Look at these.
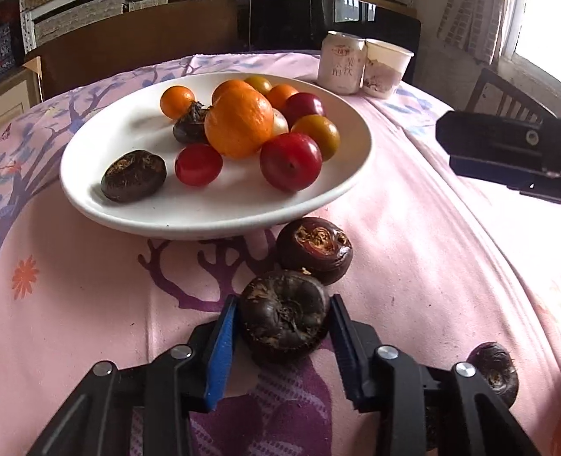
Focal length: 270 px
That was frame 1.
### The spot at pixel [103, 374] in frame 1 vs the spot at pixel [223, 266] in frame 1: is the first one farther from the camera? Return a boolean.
False

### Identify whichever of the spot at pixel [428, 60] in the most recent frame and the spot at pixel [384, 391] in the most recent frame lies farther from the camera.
The spot at pixel [428, 60] in the most recent frame

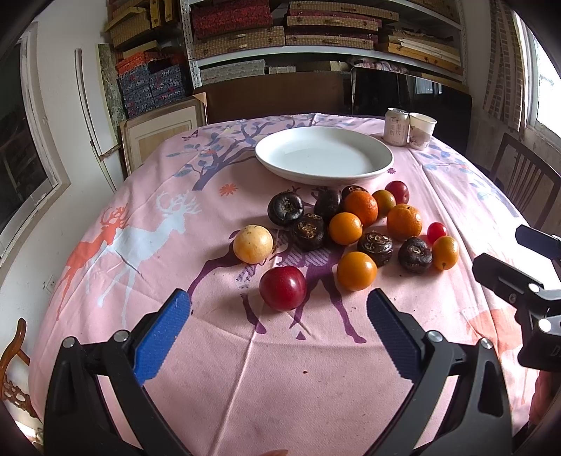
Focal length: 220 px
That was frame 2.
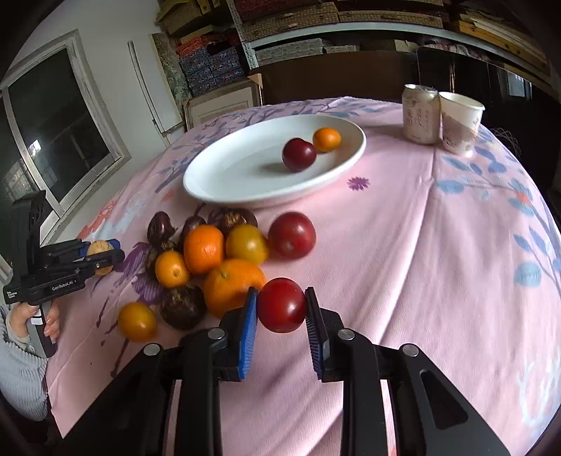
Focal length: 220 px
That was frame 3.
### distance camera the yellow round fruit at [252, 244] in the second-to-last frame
8.5 inches

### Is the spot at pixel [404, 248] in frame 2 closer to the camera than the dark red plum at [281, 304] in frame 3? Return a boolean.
False

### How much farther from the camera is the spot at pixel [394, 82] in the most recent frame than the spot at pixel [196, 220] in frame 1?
23.0 inches

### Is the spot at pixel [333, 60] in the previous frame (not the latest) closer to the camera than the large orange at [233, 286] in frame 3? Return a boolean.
False

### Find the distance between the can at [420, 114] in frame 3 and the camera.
9.0 inches

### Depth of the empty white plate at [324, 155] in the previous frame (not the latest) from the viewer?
15.9 inches

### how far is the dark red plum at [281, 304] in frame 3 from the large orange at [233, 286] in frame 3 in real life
1.7 inches

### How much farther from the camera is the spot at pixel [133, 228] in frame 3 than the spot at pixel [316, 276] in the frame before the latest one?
3.3 inches

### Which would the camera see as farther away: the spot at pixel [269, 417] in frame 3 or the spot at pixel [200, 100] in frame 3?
The spot at pixel [200, 100] in frame 3

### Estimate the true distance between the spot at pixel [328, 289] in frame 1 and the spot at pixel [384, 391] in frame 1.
3.1 inches

